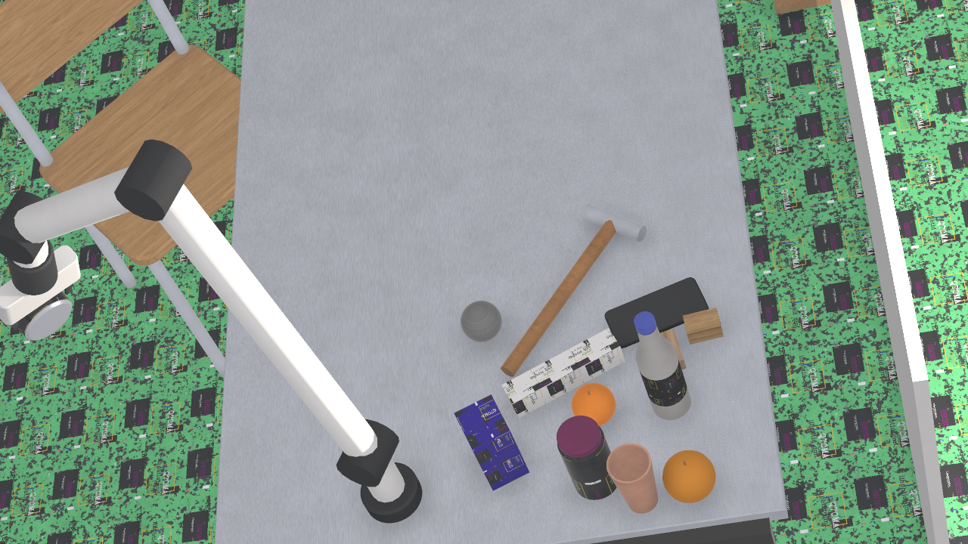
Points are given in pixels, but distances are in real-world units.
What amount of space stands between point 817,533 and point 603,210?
911mm

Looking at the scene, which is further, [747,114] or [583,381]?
[747,114]

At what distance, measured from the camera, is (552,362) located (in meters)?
3.04

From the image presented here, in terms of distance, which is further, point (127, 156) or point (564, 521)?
point (127, 156)

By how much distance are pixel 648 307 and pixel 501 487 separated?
375 mm

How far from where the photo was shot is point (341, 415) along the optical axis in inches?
110.40

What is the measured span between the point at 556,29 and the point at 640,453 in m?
0.96

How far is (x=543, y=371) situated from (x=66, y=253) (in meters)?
0.74

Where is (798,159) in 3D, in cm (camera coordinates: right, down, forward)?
(68.1, -24.3, 425.8)

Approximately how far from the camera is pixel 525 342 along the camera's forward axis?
3.10 m

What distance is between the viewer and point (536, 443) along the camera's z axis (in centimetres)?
301.7

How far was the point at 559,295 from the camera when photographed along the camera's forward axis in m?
3.13

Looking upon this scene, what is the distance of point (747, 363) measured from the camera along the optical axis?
3.00m

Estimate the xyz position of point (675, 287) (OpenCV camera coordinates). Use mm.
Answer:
(303, 24, 3109)

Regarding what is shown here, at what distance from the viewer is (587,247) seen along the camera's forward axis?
3.18 meters

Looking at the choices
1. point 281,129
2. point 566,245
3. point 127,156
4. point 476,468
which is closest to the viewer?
point 476,468

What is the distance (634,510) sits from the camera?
9.511 ft
